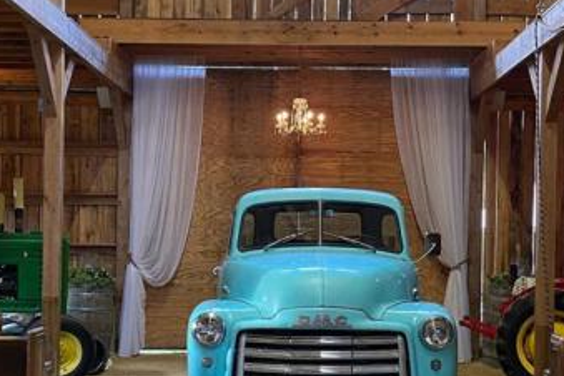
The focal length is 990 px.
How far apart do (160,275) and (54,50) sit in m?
4.46

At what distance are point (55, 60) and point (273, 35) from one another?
10.8 ft

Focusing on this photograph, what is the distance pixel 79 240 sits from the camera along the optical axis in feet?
41.0

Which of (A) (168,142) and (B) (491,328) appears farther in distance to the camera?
(A) (168,142)

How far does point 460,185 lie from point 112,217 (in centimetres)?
435

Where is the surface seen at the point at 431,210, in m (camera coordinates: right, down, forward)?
(1.83, 0.28, 12.15)

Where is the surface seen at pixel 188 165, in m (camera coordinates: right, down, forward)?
(-1.15, -0.27, 12.25)

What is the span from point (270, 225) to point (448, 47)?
4.52 m

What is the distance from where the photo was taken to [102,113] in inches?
498

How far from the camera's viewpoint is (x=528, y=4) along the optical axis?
1249 cm

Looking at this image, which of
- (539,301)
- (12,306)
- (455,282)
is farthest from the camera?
(455,282)

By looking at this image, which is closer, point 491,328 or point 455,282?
point 491,328

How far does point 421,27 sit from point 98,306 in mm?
4681

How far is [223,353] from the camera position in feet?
20.0

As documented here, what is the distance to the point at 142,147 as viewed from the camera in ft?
40.4

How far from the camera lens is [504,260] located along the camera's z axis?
1228 cm

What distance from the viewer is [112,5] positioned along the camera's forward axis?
12532mm

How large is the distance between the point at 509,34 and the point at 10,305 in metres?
6.03

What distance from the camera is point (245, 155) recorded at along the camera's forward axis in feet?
41.0

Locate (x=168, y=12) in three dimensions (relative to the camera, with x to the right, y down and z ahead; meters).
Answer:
(-1.40, -2.17, 12.44)

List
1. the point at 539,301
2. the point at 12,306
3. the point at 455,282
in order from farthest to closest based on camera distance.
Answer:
the point at 455,282 → the point at 12,306 → the point at 539,301

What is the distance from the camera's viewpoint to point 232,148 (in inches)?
493

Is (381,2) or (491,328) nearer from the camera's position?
(491,328)
